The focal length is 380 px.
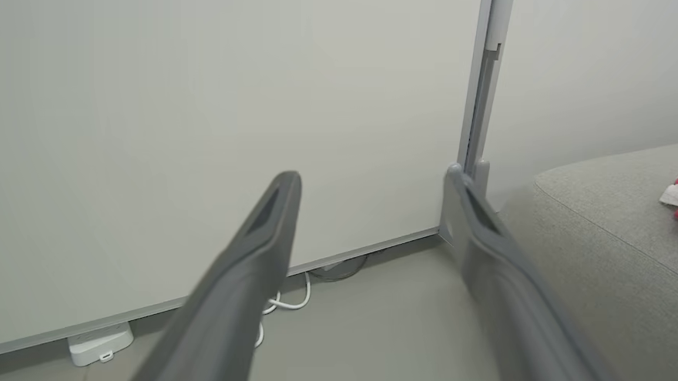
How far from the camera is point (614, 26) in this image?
78.0 cm

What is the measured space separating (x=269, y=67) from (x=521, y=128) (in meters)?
0.603

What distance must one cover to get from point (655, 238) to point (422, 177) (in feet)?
1.494

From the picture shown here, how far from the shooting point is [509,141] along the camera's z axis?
850 mm

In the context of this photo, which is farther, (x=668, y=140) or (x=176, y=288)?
(x=668, y=140)

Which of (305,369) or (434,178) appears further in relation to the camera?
(434,178)

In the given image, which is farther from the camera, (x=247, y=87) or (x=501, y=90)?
(x=501, y=90)

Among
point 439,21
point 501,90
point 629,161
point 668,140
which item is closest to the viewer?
point 629,161

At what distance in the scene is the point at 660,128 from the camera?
1040mm

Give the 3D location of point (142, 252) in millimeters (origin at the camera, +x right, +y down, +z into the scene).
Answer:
(-316, 99, 658)

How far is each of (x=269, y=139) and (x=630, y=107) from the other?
994 mm

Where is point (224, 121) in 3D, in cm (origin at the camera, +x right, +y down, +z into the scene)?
(-17.6, -10.9, 60.1)

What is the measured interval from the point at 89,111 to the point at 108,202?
0.463 feet

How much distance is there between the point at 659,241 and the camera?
1.288 feet

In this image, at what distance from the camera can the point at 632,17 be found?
78.4 cm

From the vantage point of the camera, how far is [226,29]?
0.538 metres

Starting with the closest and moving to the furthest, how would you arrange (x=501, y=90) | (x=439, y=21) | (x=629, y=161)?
(x=629, y=161), (x=439, y=21), (x=501, y=90)

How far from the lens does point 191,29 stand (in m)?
0.524

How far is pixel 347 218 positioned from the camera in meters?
0.781

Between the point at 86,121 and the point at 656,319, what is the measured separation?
29.02 inches

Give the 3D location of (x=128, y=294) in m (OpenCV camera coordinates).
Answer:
(-0.350, 0.173, 0.683)

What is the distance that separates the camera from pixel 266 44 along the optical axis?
0.566 metres

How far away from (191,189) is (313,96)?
248mm
